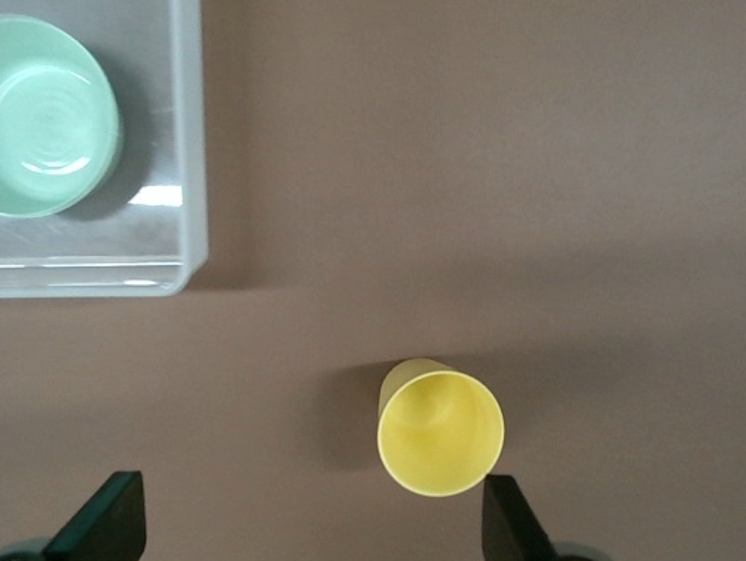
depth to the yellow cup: 40.9 cm.
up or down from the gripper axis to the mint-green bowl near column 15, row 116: Up.
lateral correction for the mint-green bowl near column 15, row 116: Left.
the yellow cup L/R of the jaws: Right.
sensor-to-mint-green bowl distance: 38.8 cm.
